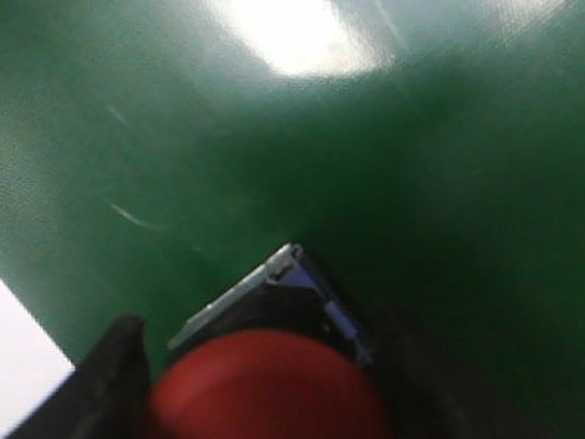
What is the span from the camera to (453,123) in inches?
6.67

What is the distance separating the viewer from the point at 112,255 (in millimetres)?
180

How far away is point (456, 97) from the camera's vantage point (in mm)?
169

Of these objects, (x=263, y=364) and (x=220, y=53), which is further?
(x=220, y=53)

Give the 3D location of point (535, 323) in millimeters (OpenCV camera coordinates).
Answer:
(56, 24, 175)

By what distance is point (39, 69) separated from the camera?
0.571ft

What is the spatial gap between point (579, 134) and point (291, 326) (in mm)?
94

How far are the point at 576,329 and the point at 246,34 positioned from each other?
4.05 inches

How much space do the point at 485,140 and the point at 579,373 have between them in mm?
58

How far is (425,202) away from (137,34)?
0.261 feet

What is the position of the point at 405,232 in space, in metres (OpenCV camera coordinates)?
(0.027, 0.003, 0.174)

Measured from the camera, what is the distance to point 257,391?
0.092 metres

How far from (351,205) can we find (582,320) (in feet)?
0.193

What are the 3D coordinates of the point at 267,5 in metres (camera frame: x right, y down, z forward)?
(-0.006, -0.051, 0.168)

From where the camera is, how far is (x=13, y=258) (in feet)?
0.598

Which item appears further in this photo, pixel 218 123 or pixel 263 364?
pixel 218 123

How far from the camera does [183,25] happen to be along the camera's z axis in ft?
0.559

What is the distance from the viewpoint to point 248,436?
0.298ft

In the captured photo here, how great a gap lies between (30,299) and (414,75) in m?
0.110

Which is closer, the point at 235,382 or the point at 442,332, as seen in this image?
the point at 235,382

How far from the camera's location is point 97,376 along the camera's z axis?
3.63 inches
